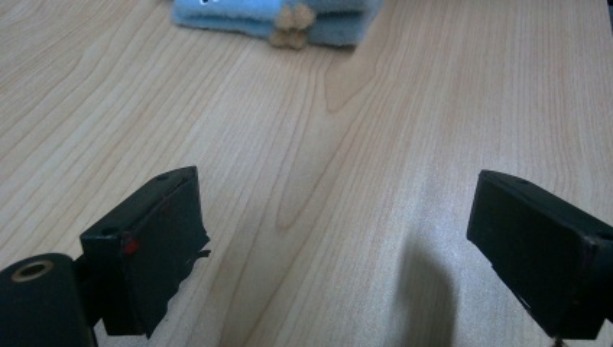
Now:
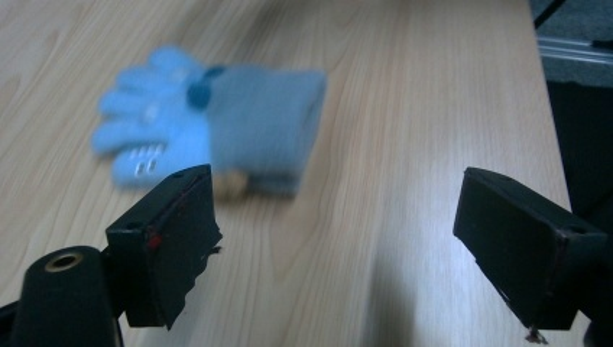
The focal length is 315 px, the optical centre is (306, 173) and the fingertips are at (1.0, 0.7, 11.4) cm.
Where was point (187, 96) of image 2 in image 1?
out of view
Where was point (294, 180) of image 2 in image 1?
[362, 16]
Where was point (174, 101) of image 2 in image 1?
out of view
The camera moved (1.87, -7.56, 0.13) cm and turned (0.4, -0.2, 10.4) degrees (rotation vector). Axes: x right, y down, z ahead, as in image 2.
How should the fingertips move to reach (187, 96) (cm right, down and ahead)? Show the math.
Same point in image 1: out of view, so can't triangulate
Estimated depth ≈ 17.2 cm
Right of the camera = (x − centre x) × depth / focal length = (187 − 306) × 17.2 / 315 = -6.5 cm
Down from the camera = (y − centre y) × depth / focal length = (96 − 173) × 17.2 / 315 = -4.2 cm
From the fingertips = (right, down, depth) − fingertips = (-6.5, -4.2, 17.2) − (1.0, 0.7, 11.4) = (-7.5, -4.9, 5.8) cm
Is that point where the fingertips would close? no
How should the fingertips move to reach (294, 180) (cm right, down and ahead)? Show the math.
Same point in image 1: (362, 16)
Lens distortion: small
With the camera's turn undone = (362, 16) rotated by (-0.4, 0.2, -10.4) degrees = (334, 11)
Shift in y = 11 − 180 = -169 px
Pixels from centre = 11 − 173 = -162 px
Depth = (focal length × move down − pixels from centre × move ahead) / shift = (315 × (-7.56) − (-162) × 0.13) / (-169) = (-2381.4 − (-21.06)) / (-169) = -2360.34 / (-169) = 14.0 cm
Right of the camera = (x − centre x) × depth / focal length = (294 − 306) × 14.0 / 315 = -0.5 cm
Down from the camera = (y − centre y) × depth / focal length = (180 − 173) × 14.0 / 315 = 0.3 cm
From the fingertips = (right, down, depth) − fingertips = (-0.5, 0.3, 14.0) − (1.0, 0.7, 11.4) = (-1.5, -0.4, 2.6) cm
Is that point where the fingertips would close? no
